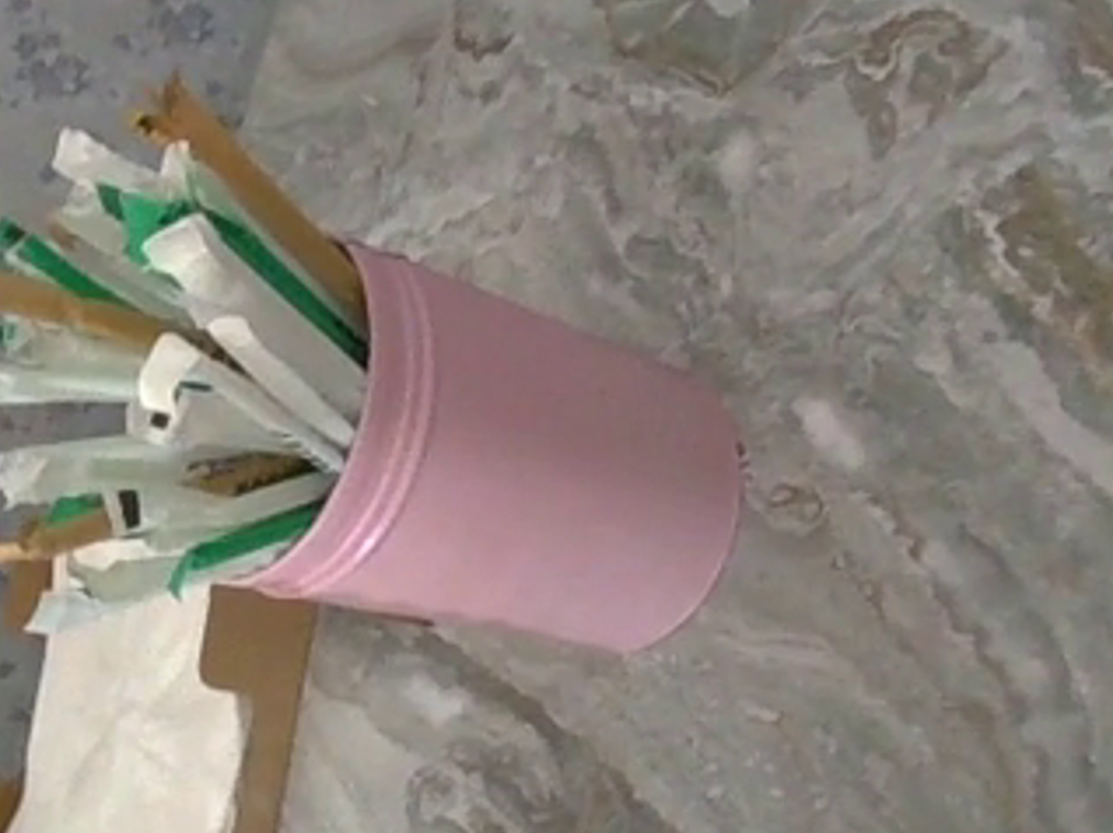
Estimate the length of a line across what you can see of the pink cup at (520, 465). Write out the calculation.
Actual span: about 9.5 cm
Edges: (470, 622), (566, 326)
Span in the image = sqrt((566 - 470)^2 + (622 - 326)^2) = 311 px
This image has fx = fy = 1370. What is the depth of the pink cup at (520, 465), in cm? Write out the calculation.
Distance = focal length * actual span / span in the image = 1370 * 9.5 / 311 = 41.8 cm
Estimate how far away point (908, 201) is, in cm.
42.6
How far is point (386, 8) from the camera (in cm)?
69.1
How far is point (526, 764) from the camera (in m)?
0.494
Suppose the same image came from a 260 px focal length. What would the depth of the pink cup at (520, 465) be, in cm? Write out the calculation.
Distance = focal length * actual span / span in the image = 260 * 9.5 / 311 = 7.9 cm
